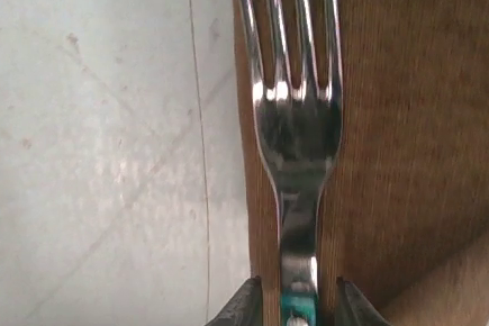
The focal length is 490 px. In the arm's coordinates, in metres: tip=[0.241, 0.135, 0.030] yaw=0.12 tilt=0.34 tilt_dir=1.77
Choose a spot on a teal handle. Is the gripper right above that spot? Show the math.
Teal handle: pixel (298, 304)
Spot straight below the gripper: (299, 288)
Gap right in the picture ≈ 0.001 m
Gap up in the picture ≈ -0.001 m
Picture right, in the arm's axes = (cos(yaw), sin(yaw)) = (cos(0.12), sin(0.12)) = (0.993, 0.120)
Picture up, in the arm's axes = (-sin(yaw), cos(yaw)) = (-0.120, 0.993)
Move = gap right × picture right + gap up × picture up = 0.001 × (0.993, 0.120) + (-0.001) × (-0.120, 0.993) = (0.001, -0.001) m
Target = tip + move = (0.241, 0.135) + (0.001, -0.001) = (0.242, 0.134) m
Length of the move = √(0.001² + (-0.001)²) = 0.001 m
Lined up (within 0.02 m)? 0.001 < 0.02, so yes
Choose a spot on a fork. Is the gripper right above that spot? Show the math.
Fork: pixel (298, 110)
Spot straight below the gripper: (299, 288)
Gap right in the picture ≈ 0.001 m
Gap up in the picture ≈ 0.054 m
Picture right, in the arm's axes = (cos(yaw), sin(yaw)) = (cos(0.12), sin(0.12)) = (0.993, 0.120)
Picture up, in the arm's axes = (-sin(yaw), cos(yaw)) = (-0.120, 0.993)
Move = gap right × picture right + gap up × picture up = 0.001 × (0.993, 0.120) + 0.054 × (-0.120, 0.993) = (-0.005, 0.054) m
Target = tip + move = (0.241, 0.135) + (-0.005, 0.054) = (0.236, 0.189) m
Length of the move = √((-0.005)² + 0.054²) = 0.054 m
Lined up (within 0.02 m)? 0.054 ≥ 0.02, so no
